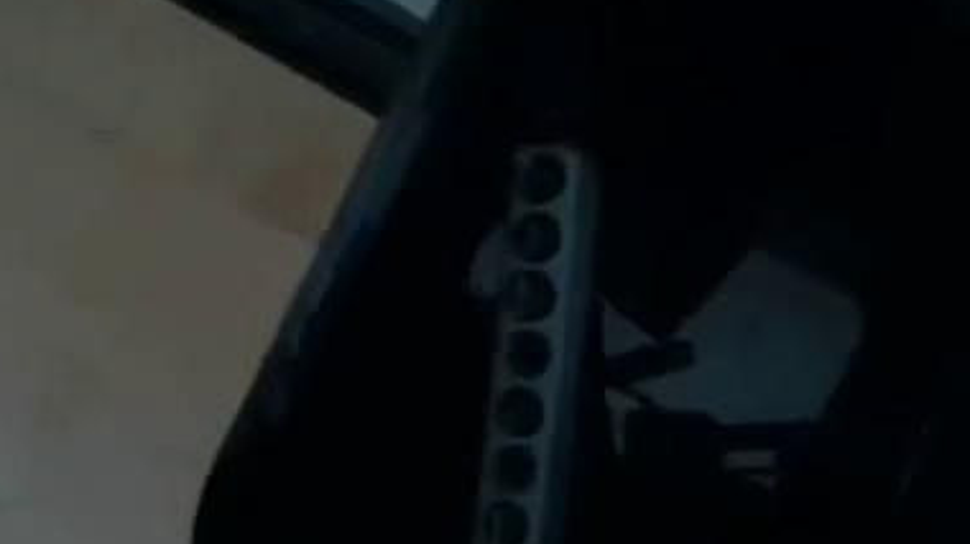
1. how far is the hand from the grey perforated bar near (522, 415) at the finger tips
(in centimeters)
about 1.3cm
